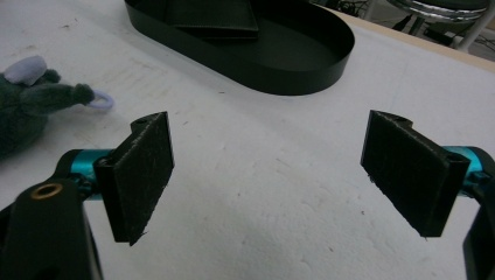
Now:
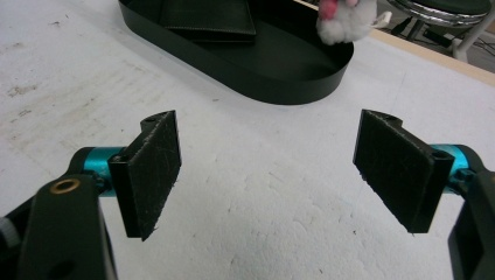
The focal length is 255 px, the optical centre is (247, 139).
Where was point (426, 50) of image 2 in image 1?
[427, 42]
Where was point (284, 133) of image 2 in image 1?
[289, 122]
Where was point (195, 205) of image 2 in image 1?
[205, 190]
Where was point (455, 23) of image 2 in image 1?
[456, 19]
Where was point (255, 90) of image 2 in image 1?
[259, 82]
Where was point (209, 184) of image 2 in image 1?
[218, 171]
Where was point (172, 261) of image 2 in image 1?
[185, 242]
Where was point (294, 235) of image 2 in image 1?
[303, 216]
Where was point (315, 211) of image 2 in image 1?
[323, 194]
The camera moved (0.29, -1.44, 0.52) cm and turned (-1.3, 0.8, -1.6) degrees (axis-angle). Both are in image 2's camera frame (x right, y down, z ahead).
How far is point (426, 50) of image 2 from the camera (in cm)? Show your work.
Match in image 1: (427, 42)
Lens distortion: small
Corrected for the turn = (427, 42) rotated by (1.3, -0.8, 1.6) degrees = (426, 41)
Parallax in y = 41 − 50 = -9 px, too small to triangulate
Estimated depth ≈ 35.9 cm
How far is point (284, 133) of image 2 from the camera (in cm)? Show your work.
Match in image 1: (289, 122)
Lens distortion: small
Corrected for the turn = (289, 122) rotated by (1.3, -0.8, 1.6) degrees = (286, 117)
Parallax in y = 117 − 133 = -16 px
Pixels from centre = 117 − 139 = -22 px
Depth = (focal length × move down − pixels from centre × move ahead) / parallax = (255 × (-1.44) − (-22) × 0.52) / (-16) = (-367.2 − (-11.44)) / (-16) = -355.76 / (-16) = 22.2 cm
